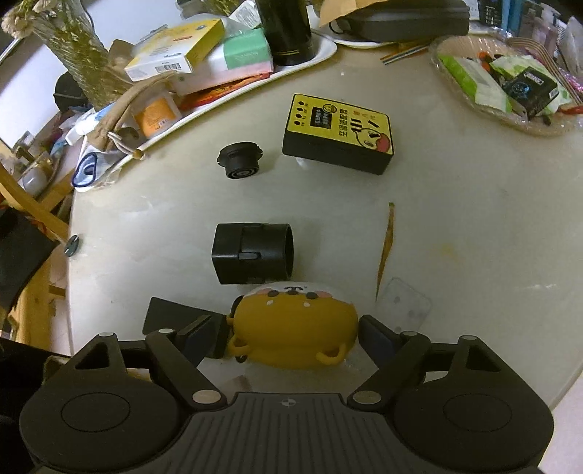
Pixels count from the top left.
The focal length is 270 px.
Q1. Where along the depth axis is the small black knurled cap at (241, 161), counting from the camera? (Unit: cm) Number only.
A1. 21.9

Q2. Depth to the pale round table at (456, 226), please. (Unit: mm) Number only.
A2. 182

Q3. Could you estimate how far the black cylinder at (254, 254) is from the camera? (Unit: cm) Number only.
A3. 16.5

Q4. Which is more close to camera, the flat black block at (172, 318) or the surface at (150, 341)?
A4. surface at (150, 341)

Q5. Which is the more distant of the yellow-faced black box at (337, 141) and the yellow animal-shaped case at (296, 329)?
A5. yellow-faced black box

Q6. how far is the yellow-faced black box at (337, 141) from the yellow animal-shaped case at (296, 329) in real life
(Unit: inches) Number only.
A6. 5.4

